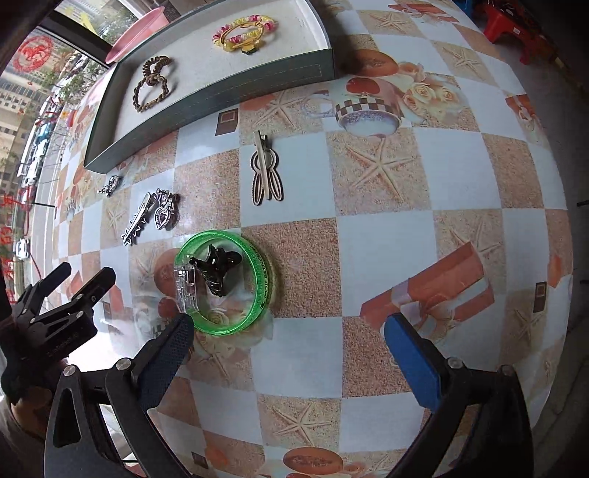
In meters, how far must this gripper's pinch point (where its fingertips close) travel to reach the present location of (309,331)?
0.027

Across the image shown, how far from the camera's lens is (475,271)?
11.7 centimetres

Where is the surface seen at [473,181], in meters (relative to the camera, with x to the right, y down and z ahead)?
(0.135, -0.051, 0.118)

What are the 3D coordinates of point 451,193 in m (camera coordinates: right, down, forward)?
(0.112, -0.039, 0.123)

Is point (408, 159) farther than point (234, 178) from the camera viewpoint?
No

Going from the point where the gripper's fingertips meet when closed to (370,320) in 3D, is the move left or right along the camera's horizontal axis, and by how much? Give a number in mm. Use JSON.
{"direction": "right", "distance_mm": 52}

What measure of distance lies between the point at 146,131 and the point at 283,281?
190 millimetres

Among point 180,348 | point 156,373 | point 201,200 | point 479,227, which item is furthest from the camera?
point 201,200

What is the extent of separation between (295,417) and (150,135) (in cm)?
28.5

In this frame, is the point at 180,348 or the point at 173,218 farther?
the point at 173,218

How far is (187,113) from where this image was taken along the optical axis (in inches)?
6.23

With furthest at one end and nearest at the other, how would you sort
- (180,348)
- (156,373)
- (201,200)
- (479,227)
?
(201,200)
(479,227)
(180,348)
(156,373)

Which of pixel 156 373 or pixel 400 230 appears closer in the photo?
pixel 156 373

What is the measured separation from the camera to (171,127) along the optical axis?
0.561 feet

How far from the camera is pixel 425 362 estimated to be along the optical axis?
65 millimetres

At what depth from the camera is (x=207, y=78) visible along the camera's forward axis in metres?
0.170

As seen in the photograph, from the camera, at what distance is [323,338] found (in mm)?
142

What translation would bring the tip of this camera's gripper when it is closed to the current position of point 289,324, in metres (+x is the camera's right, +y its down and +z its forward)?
(0.000, 0.013, 0.019)

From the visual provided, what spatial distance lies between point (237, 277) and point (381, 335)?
107 millimetres

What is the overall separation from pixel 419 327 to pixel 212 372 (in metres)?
0.162

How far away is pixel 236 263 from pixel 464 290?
162 millimetres

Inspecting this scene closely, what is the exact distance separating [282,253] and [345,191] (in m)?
0.059

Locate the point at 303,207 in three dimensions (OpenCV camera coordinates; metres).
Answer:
(0.010, -0.029, 0.148)

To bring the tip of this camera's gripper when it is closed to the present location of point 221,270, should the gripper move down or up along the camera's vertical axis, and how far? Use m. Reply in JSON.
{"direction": "up", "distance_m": 0.024}

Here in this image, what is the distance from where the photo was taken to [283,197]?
5.96 inches

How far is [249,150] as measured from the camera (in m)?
0.159

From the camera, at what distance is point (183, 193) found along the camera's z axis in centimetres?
17.2
